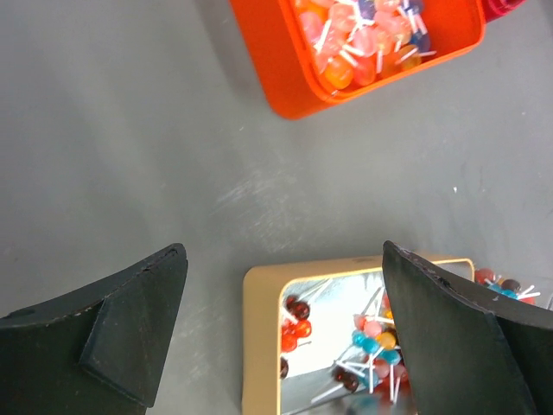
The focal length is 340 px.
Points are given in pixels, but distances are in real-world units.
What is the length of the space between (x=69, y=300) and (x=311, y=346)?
212mm

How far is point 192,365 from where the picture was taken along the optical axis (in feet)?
0.710

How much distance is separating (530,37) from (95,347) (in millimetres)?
559

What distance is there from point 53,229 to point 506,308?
0.201m

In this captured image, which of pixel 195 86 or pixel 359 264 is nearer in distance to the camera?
pixel 195 86

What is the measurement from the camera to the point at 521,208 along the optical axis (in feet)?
1.376

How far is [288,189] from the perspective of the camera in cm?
25.1

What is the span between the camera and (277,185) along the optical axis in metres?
0.246

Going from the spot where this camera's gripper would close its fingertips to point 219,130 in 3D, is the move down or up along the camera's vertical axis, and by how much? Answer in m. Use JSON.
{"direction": "up", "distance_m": 0.071}

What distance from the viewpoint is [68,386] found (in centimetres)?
7.0

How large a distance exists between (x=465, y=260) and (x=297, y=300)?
14.8cm

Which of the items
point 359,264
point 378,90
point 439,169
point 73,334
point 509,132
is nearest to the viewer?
point 73,334

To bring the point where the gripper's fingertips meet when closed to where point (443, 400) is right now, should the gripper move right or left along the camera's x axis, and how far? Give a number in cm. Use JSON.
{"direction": "right", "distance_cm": 4.4}

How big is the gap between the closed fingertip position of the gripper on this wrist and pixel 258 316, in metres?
0.081

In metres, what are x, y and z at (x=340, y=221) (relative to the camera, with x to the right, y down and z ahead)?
(0.049, 0.011, 0.276)

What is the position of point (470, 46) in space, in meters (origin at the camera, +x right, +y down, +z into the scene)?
(0.149, -0.127, 0.263)

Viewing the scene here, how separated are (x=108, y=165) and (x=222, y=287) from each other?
103 mm

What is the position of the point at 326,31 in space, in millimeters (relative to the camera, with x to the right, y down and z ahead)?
(34, -133, 254)

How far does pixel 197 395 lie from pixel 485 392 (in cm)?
19.4

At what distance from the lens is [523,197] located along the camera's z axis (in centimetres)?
42.1

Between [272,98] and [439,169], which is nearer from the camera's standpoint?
[272,98]

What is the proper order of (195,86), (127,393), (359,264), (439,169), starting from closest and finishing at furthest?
(127,393) < (195,86) < (359,264) < (439,169)

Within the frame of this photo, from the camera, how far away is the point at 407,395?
0.941 feet

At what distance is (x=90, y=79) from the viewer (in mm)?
186

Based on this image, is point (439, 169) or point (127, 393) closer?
point (127, 393)

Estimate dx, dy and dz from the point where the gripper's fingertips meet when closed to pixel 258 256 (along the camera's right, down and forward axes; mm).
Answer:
(-17, 15, 90)

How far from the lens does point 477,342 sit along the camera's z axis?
7.5cm
